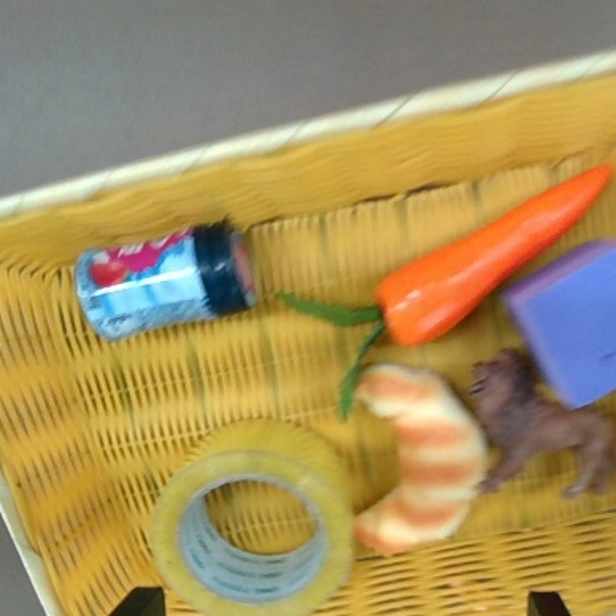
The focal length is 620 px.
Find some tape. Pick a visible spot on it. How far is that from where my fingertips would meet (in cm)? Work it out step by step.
Where the fingertips would meet: pixel (352, 605), depth ≈ 16.4 cm
Tape: pixel (238, 586), depth ≈ 35.7 cm
Ahead = object depth - fingertip depth = 35.7 - 16.4 = 19.3 cm
Right of the fingertips ≈ -7.9 cm
Down from the fingertips ≈ 5.9 cm
Straight-line distance = √(ahead² + right² + down²) = √(19.3² + (-7.9)² + 5.9²) = 21.7 cm
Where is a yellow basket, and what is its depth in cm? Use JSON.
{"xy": [80, 423], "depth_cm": 36.4}
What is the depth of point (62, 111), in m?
0.329
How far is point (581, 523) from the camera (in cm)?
38.6
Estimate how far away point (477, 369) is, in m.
0.342
